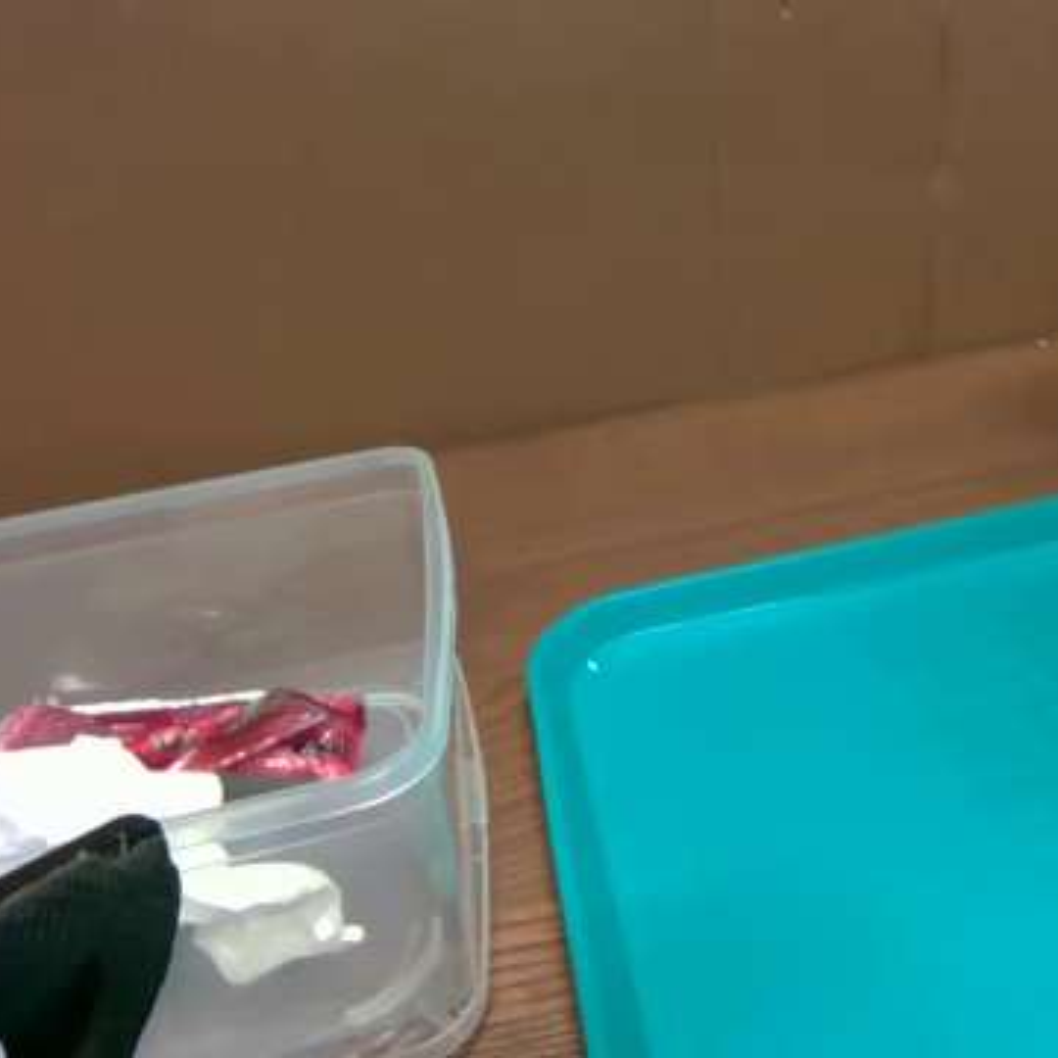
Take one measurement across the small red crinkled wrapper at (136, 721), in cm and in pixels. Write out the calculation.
Physical size ≈ 11.4 cm
Opposite edges: (12, 713), (361, 738)
Apparent size = √((361 - 12)² + (738 - 713)²) = 350 px
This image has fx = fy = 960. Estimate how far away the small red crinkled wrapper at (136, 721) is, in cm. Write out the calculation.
Distance from the camera = focal length · physical size / apparent size = 960 · 11.4 / 350 = 31.3 cm
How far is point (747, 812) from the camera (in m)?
0.319
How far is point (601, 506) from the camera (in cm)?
51.6
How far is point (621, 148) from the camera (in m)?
0.543
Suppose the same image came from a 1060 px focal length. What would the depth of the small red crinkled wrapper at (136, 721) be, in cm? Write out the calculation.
Distance from the camera = focal length · physical size / apparent size = 1060 · 11.4 / 350 = 34.5 cm
